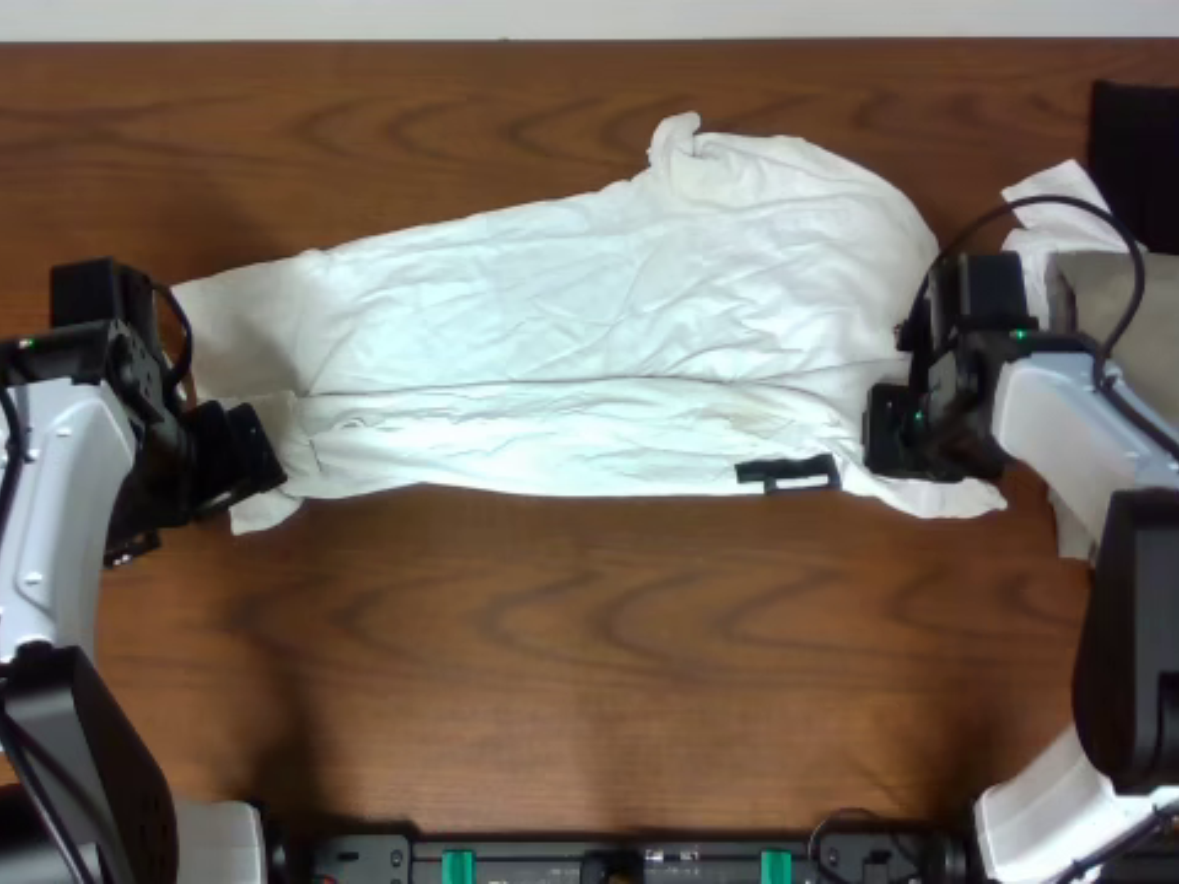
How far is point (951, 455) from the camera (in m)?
0.801
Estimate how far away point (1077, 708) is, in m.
0.522
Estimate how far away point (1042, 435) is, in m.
0.613
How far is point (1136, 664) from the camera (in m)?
0.468
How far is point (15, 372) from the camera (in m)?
0.571
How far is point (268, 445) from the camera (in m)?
0.778
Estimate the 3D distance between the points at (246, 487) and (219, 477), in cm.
1.9
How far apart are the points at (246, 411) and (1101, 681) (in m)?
0.561
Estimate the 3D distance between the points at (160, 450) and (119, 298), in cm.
9.5
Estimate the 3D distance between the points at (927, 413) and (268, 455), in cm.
46.3
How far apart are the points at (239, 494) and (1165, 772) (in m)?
0.559
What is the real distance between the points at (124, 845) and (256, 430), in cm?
38.3
